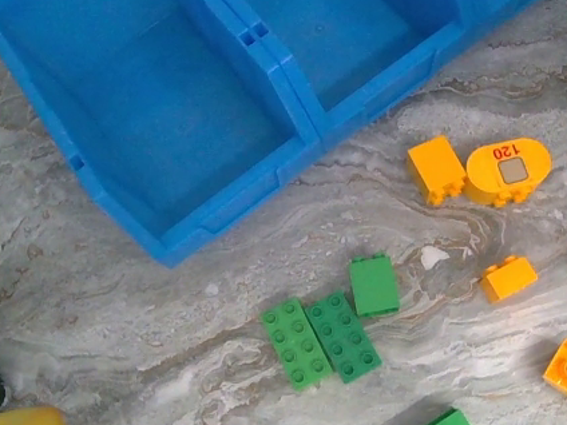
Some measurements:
farther object (the point at (2, 334) | the point at (535, 309)): The point at (2, 334)
the green bricks near (324, 341) observed depth: 38.5 centimeters
sensor-to-point at (143, 234) distance: 36.8 centimeters
range the green bricks near (324, 341) to the point at (321, 139): 15.1 centimeters
range to the point at (74, 400): 42.6 centimeters
